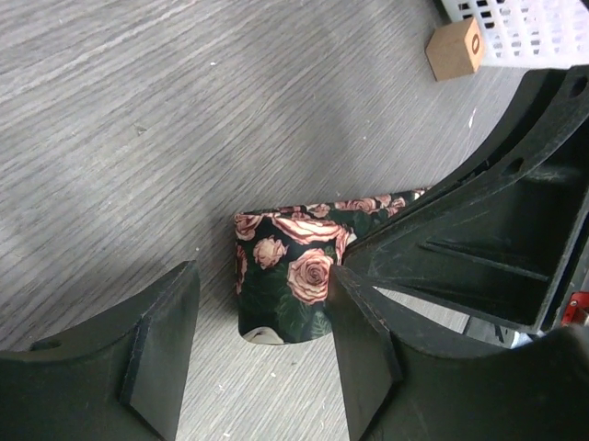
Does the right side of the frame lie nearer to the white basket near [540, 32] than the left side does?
yes
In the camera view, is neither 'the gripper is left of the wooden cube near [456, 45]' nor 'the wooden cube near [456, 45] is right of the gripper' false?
yes
